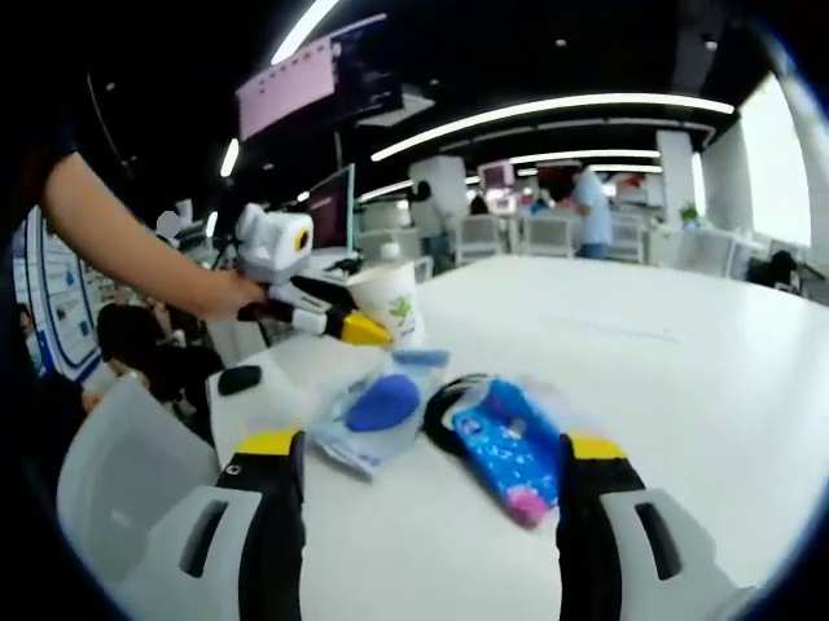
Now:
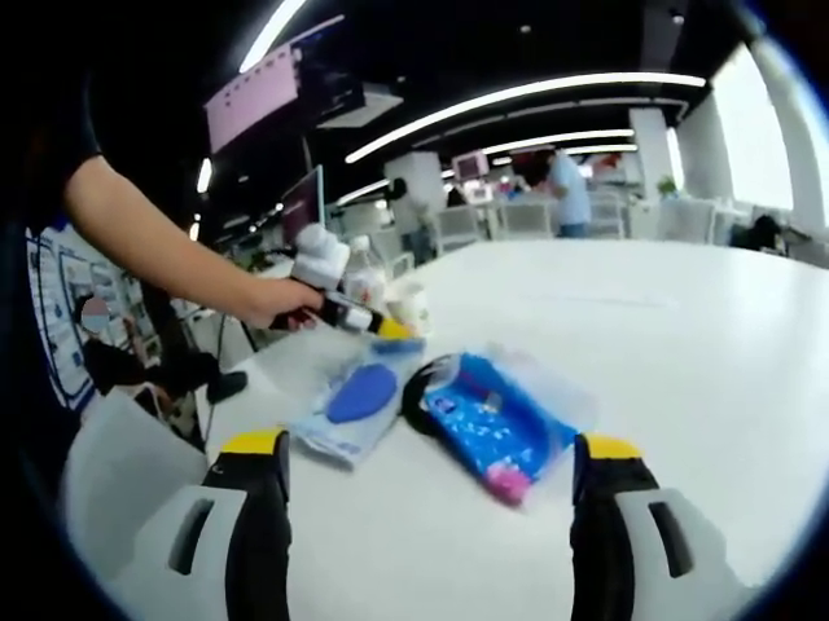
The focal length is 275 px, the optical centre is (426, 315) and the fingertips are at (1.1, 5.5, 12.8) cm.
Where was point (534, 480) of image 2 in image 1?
[552, 506]
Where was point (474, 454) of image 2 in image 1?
[497, 477]
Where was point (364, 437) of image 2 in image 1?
[385, 450]
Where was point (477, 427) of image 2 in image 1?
[501, 451]
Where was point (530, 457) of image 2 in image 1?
[549, 483]
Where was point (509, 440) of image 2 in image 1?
[531, 466]
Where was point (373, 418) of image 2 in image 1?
[394, 431]
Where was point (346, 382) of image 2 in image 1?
[367, 389]
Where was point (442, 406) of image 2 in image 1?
[468, 427]
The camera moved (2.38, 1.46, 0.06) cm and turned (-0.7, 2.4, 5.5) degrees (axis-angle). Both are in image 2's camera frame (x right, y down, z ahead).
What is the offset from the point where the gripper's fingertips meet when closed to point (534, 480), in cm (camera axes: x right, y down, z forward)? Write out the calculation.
Same point in image 1: (552, 506)
Lens distortion: too large to triangulate
Depth by eye ≈ 15.7 cm
Right of the camera ≈ 7.6 cm
Down from the camera ≈ 11.7 cm
Offset = (right, down, depth) - fingertips = (7.6, 11.7, 15.7) - (1.1, 5.5, 12.8) = (6.5, 6.2, 2.9) cm
Between the fingers? no
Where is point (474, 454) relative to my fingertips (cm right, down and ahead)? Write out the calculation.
Same point in image 1: (497, 477)
Lens distortion: too large to triangulate
Depth by eye ≈ 19.1 cm
Right of the camera ≈ 3.7 cm
Down from the camera ≈ 10.8 cm
Offset = (right, down, depth) - fingertips = (3.7, 10.8, 19.1) - (1.1, 5.5, 12.8) = (2.6, 5.3, 6.3) cm
Between the fingers? no
